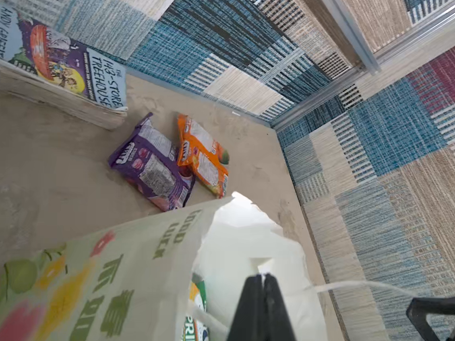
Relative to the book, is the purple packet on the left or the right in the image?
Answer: right
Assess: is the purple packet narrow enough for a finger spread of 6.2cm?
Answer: no
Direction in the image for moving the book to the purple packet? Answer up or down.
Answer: down
